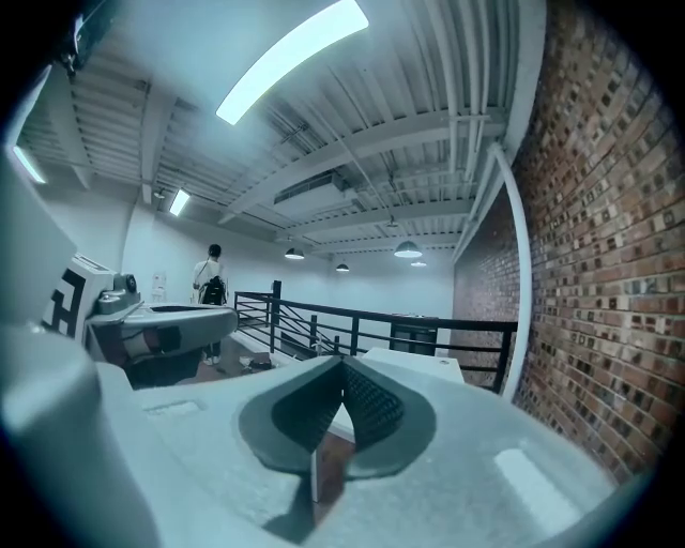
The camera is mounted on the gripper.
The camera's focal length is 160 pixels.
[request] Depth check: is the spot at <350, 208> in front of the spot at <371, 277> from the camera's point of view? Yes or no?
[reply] Yes.
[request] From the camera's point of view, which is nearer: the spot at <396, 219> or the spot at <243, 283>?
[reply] The spot at <396, 219>.
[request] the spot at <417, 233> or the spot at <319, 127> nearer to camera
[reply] The spot at <319, 127>.
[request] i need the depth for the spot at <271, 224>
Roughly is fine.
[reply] 451 centimeters.
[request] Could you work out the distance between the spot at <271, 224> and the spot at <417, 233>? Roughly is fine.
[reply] 446 centimeters.
